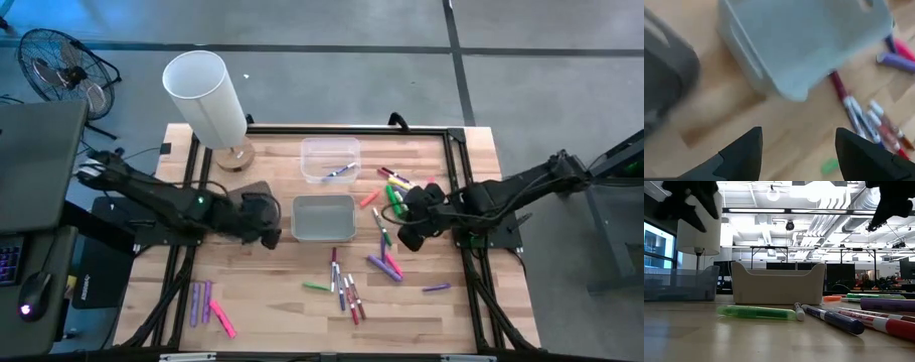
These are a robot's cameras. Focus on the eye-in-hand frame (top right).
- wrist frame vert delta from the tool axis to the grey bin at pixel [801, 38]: up: 1.6 inches
